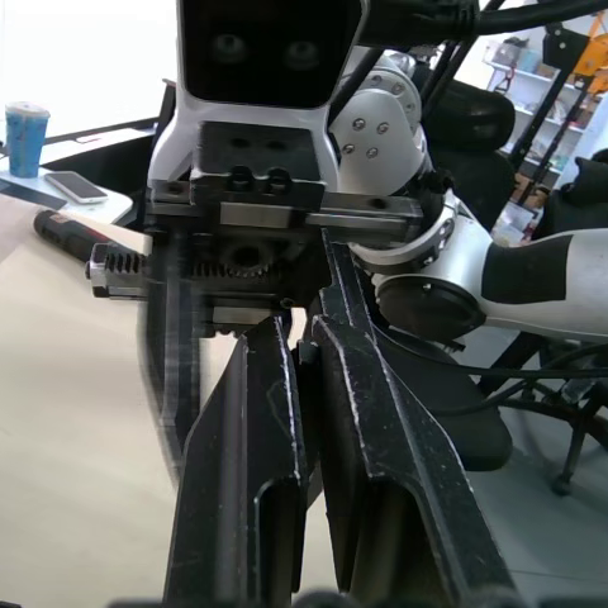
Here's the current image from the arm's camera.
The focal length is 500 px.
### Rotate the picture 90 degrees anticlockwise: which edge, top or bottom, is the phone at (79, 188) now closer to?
Bottom.

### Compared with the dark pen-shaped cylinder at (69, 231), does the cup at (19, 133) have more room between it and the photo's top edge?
No.

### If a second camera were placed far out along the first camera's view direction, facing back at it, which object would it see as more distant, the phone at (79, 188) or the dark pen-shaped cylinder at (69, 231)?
The dark pen-shaped cylinder.

